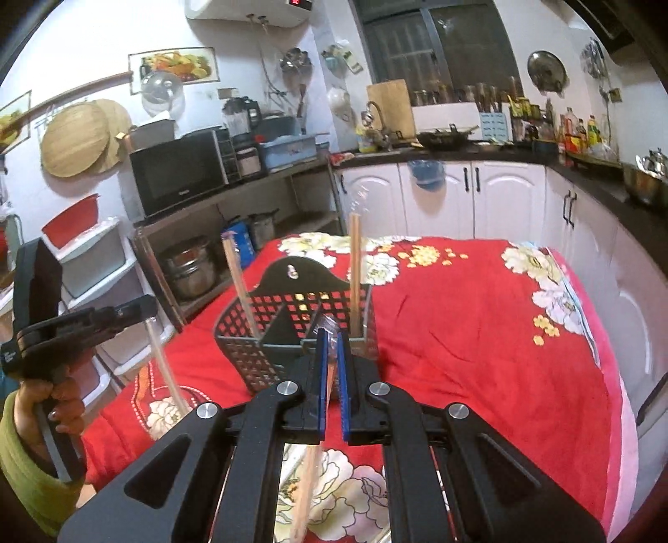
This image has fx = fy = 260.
measured depth of the spot at 323,56: 1389 mm
measured depth of the spot at 160,207: 770 mm
measured depth of the spot at 502,248: 467 mm
measured depth of the spot at 461,178: 1132 mm
measured depth of the spot at 360,325: 277 mm
